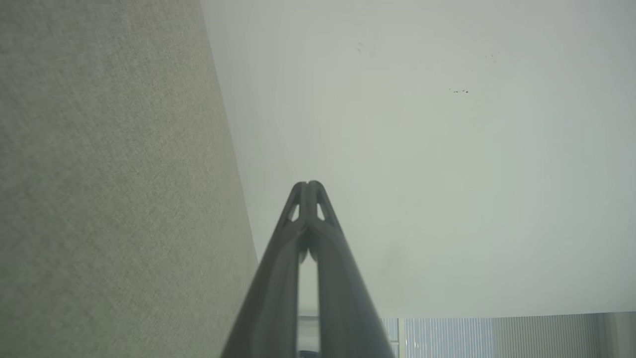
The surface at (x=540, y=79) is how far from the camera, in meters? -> 0.544 meters.
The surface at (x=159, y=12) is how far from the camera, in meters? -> 0.203 meters.
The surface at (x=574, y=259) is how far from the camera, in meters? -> 0.802 meters.
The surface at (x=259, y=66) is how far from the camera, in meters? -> 0.542 meters.
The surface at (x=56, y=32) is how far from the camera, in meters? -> 0.119 meters.
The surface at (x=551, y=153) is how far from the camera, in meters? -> 0.638 meters.
